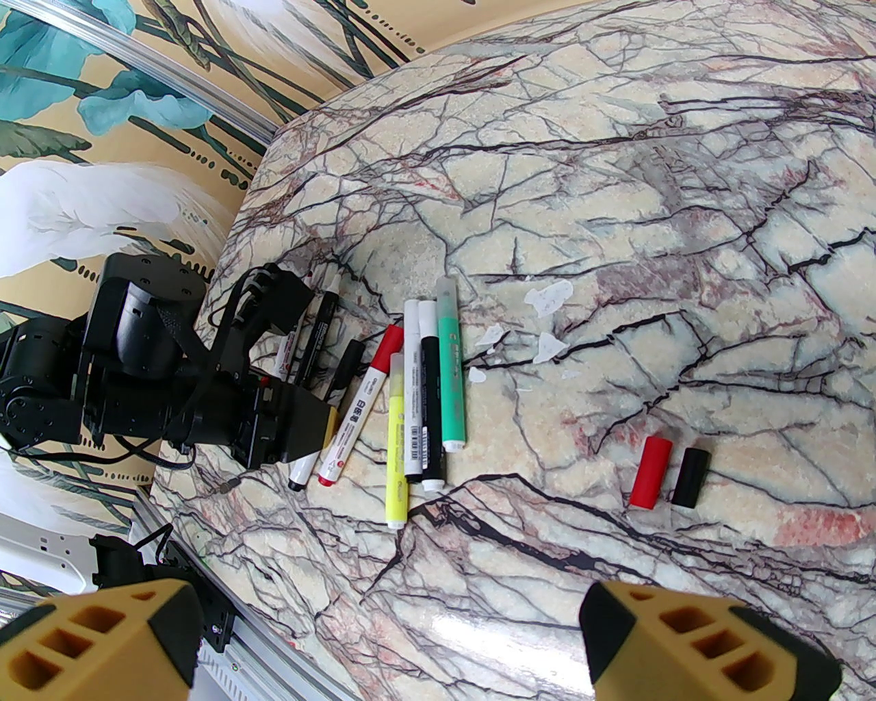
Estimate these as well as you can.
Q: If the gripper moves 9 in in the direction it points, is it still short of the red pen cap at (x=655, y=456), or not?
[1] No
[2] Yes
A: 1
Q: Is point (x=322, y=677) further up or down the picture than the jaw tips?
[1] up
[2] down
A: 2
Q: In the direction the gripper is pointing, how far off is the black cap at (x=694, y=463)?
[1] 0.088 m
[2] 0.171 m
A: 1
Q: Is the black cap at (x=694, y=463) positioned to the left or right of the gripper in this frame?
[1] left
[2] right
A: 2
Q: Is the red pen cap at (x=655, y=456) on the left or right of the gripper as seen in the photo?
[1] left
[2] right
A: 2
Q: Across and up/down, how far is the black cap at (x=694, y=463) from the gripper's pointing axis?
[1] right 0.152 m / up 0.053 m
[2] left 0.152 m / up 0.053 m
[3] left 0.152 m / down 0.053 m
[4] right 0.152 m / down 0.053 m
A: 4
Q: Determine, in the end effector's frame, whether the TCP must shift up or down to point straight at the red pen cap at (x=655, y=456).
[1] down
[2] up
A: 1
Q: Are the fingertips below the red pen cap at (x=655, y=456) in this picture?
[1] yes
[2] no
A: 1
